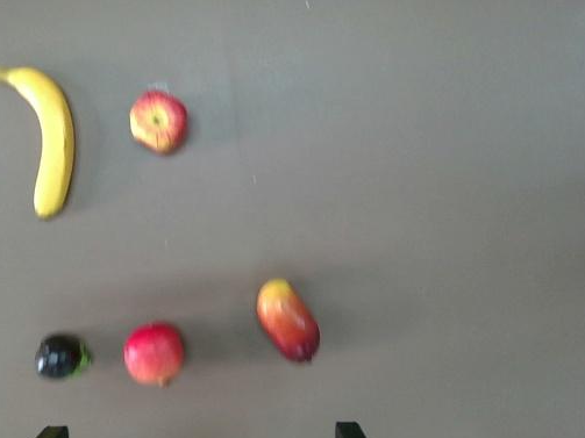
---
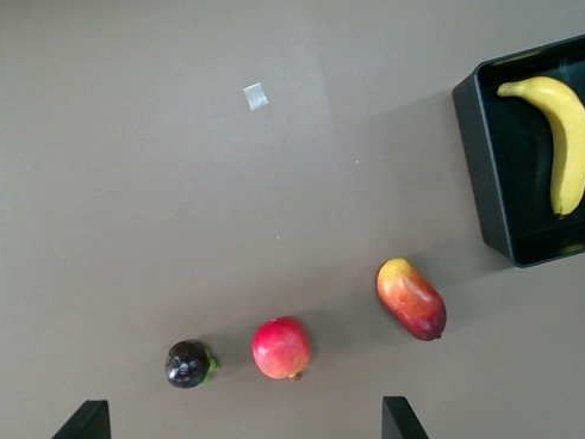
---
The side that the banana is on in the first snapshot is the left.
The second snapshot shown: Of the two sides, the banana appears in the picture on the right.
